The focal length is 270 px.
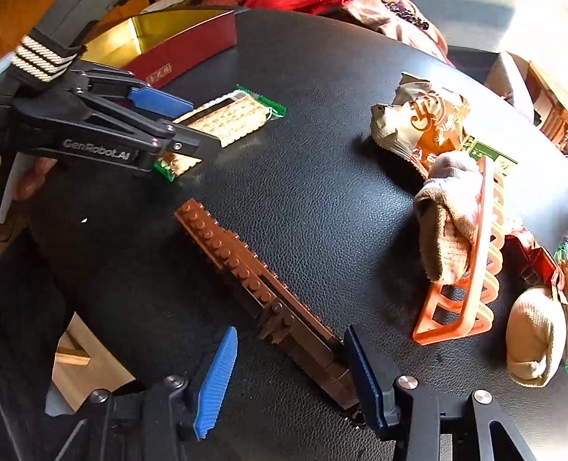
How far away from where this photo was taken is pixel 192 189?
0.185 metres

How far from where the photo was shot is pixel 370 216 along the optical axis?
175 mm

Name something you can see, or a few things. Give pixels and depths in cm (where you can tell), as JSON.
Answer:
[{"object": "red wrapper", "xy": [532, 260]}, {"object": "orange rack", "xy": [467, 278]}, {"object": "crumpled snack bag", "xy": [424, 125], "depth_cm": 17.6}, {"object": "long brown brick bar", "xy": [256, 286], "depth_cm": 12.6}, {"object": "rolled sock", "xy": [446, 226], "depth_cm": 12.0}, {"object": "beige sock ball", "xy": [534, 338]}]

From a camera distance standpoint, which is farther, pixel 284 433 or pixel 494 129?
pixel 494 129

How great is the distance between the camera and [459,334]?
0.092 meters

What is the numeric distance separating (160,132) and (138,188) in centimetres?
7.6

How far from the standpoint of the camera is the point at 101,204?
18.2 centimetres

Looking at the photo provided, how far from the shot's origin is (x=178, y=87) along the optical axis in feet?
0.828

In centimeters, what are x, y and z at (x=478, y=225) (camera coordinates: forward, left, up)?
(11.6, -10.5, 0.6)

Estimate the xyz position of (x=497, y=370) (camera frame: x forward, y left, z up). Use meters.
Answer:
(0.122, -0.152, -0.093)

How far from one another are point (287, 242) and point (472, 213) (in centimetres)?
11.2

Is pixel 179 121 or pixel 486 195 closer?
pixel 486 195

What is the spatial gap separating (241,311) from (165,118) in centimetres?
16.6

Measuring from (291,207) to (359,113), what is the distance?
0.128 meters

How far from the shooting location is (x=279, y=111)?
8.66 inches

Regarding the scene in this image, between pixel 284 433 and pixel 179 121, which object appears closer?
pixel 284 433

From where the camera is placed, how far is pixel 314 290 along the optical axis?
0.152 meters

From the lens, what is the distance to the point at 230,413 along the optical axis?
0.386ft
